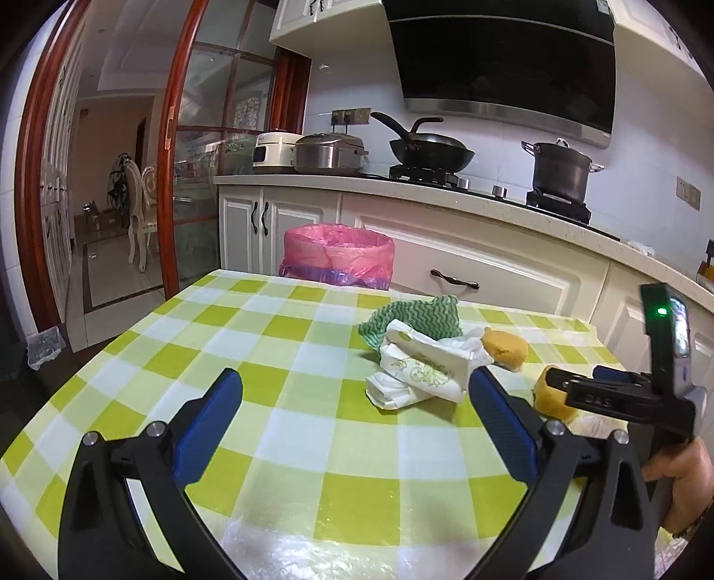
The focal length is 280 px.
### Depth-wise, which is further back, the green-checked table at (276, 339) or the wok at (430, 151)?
The wok.

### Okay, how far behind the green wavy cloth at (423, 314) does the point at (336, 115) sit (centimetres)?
Approximately 100.1 centimeters.

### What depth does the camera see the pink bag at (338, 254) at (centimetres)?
Approximately 49.9 centimeters.

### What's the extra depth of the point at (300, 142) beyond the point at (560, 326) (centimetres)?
Approximately 61.1 centimeters.

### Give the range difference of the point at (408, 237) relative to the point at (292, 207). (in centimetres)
Approximately -20.4 centimeters.

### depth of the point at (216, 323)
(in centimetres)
Approximately 34.3 centimeters.

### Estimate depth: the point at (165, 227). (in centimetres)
Approximately 108.0 centimeters.

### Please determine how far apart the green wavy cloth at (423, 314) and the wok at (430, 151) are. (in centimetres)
Approximately 67.3 centimeters.

